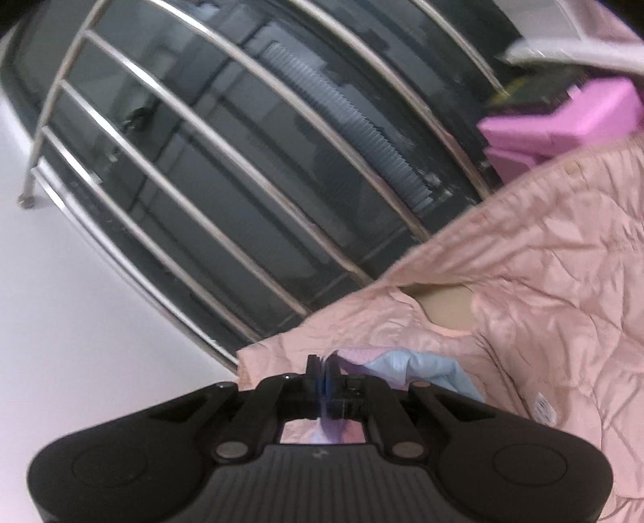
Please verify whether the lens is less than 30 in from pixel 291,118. Yes.
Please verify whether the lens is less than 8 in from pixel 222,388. Yes.
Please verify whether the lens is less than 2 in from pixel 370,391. No.
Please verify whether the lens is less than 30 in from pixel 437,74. Yes.
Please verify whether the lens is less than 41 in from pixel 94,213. Yes.
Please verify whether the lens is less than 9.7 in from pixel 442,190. No.
